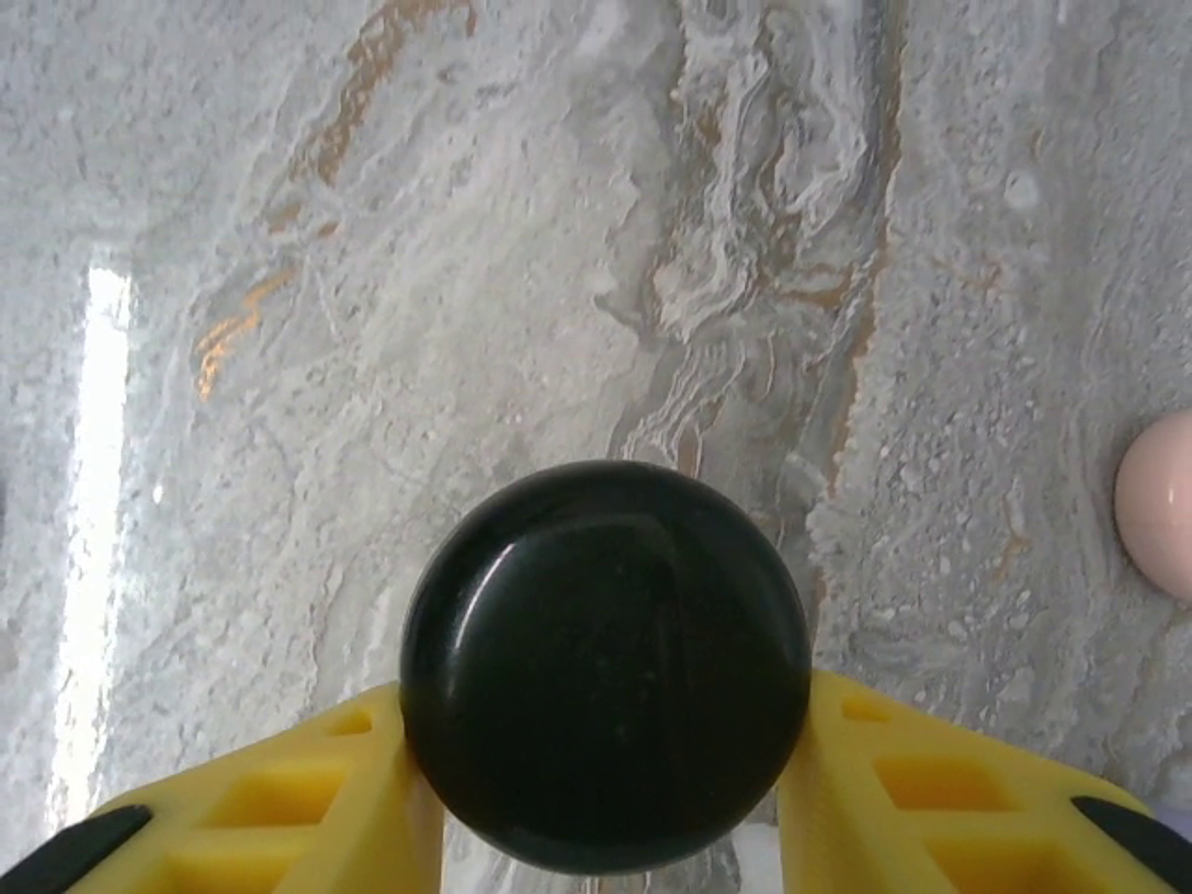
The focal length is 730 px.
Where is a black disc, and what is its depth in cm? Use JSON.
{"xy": [606, 652], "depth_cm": 7.9}
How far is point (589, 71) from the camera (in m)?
0.174
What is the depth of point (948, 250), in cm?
18.4
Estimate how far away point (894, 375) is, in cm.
17.9
